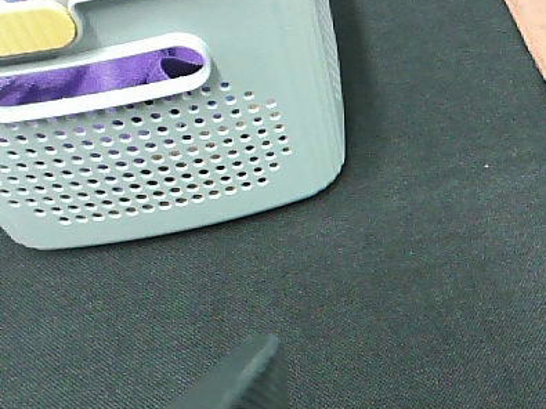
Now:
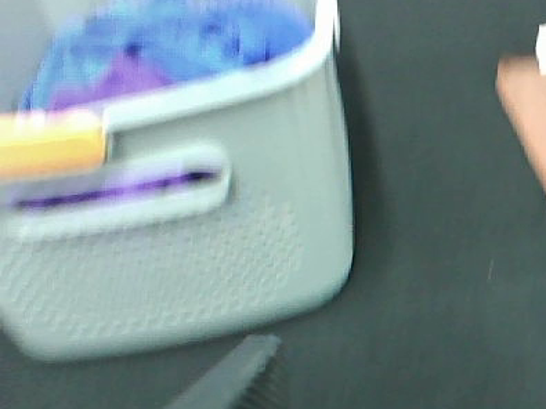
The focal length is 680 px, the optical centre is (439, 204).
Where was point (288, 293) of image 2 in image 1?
[279, 186]
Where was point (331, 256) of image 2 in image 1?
[320, 147]
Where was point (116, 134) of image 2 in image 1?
[84, 9]
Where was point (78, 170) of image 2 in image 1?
[47, 47]
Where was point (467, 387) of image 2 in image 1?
[464, 276]
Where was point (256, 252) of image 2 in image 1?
[243, 141]
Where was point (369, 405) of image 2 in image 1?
[365, 295]
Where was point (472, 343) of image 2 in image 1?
[468, 234]
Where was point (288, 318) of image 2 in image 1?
[280, 213]
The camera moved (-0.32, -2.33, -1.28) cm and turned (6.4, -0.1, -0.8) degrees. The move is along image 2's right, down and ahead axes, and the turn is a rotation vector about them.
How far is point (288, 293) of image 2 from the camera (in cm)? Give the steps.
Match in image 1: (279, 186)
Lens distortion: small
With the camera's turn undone = (279, 186) rotated by (-6.4, 0.1, 0.8) degrees = (279, 260)
Disparity in y = 260 − 293 = -33 px
Pixels from centre = 260 − 204 = 56 px
Depth = (focal length × move down − pixels from centre × move ahead) / disparity = (680 × (-2.33) − 56 × (-1.28)) / (-33) = (-1584.4 − (-71.68)) / (-33) = -1512.72 / (-33) = 45.8 cm
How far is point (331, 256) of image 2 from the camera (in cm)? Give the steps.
Match in image 1: (320, 147)
Lens distortion: small
With the camera's turn undone = (320, 147) rotated by (-6.4, 0.1, 0.8) degrees = (322, 221)
Disparity in y = 221 − 256 = -35 px
Pixels from centre = 221 − 204 = 17 px
Depth = (focal length × move down − pixels from centre × move ahead) / disparity = (680 × (-2.33) − 17 × (-1.28)) / (-35) = (-1584.4 − (-21.76)) / (-35) = -1562.64 / (-35) = 44.6 cm
